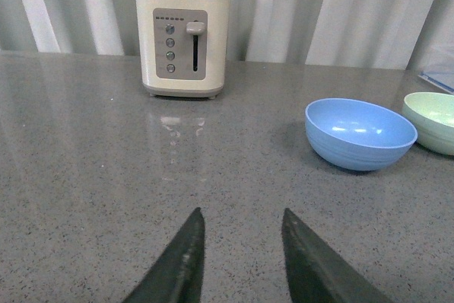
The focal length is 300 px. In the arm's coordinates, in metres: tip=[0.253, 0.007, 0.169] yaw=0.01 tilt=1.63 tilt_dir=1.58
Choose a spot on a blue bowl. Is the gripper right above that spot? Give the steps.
Blue bowl: pixel (358, 135)
Spot straight below the gripper: below the image
Offset right in the image ~ 0.206 m
Offset up in the image ~ 0.315 m
Image right, in the arm's axes = (cos(yaw), sin(yaw)) = (cos(0.01), sin(0.01)) = (1.000, 0.010)
Image up, in the arm's axes = (-sin(yaw), cos(yaw)) = (-0.010, 1.000)
Move = offset right * image right + offset up * image up = 0.206 * (1.000, 0.010) + 0.315 * (-0.010, 1.000) = (0.203, 0.317) m
New position = tip + move = (0.253, 0.007) + (0.203, 0.317) = (0.456, 0.324) m
Length of the move = sqrt(0.203**2 + 0.317**2) = 0.376 m
Lined up (within 0.02 m)? 0.376 >= 0.02, so no
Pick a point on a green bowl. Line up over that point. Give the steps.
Green bowl: pixel (436, 140)
Spot straight below the gripper: below the image
Offset right in the image ~ 0.301 m
Offset up in the image ~ 0.289 m
Image right, in the arm's axes = (cos(yaw), sin(yaw)) = (cos(0.01), sin(0.01)) = (1.000, 0.010)
Image up, in the arm's axes = (-sin(yaw), cos(yaw)) = (-0.010, 1.000)
Move = offset right * image right + offset up * image up = 0.301 * (1.000, 0.010) + 0.289 * (-0.010, 1.000) = (0.298, 0.292) m
New position = tip + move = (0.253, 0.007) + (0.298, 0.292) = (0.551, 0.299) m
Length of the move = sqrt(0.298**2 + 0.292**2) = 0.417 m
Lined up before the move (within 0.02 m)? 0.417 >= 0.02, so no
